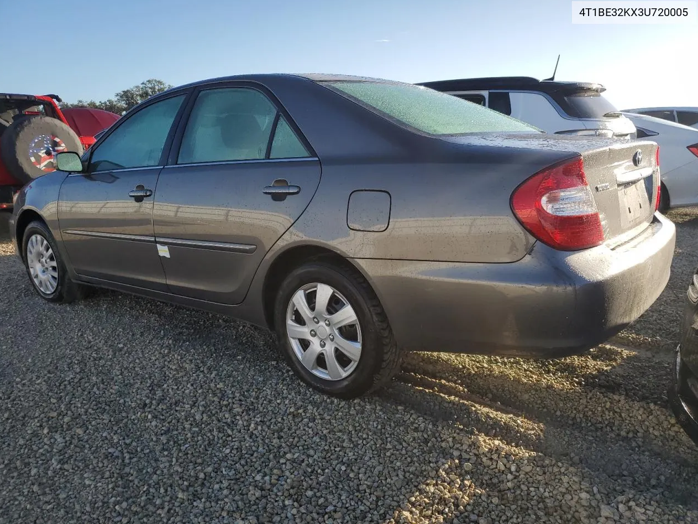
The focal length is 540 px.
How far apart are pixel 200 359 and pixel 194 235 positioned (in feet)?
2.42

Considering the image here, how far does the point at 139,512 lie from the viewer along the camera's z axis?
1942 millimetres

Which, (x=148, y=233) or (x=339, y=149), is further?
(x=148, y=233)

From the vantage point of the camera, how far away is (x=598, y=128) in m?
5.95

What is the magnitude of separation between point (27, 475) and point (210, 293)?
4.02 ft

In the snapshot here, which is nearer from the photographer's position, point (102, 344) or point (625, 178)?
point (625, 178)

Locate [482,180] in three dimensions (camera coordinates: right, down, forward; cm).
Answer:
(50, -31, 203)

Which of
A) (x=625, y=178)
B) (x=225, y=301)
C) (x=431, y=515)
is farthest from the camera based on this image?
(x=225, y=301)

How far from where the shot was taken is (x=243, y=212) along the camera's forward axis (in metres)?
2.70

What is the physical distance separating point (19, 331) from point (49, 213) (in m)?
0.90

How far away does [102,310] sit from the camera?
13.4 ft

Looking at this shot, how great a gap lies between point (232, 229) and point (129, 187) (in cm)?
102

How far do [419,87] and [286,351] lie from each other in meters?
1.77

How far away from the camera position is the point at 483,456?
2141 millimetres

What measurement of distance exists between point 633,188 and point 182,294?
8.07ft

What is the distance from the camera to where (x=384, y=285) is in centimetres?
228

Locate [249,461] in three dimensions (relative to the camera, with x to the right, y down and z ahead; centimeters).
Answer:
(-40, 81, 219)

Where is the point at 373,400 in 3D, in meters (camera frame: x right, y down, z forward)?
(0.12, 0.67, 2.61)

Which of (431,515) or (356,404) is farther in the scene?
(356,404)

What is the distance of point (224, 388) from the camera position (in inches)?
110

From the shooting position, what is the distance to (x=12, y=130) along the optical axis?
21.0ft

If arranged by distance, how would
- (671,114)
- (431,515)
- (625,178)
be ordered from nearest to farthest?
(431,515) → (625,178) → (671,114)

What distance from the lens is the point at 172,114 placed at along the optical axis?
3.32 meters
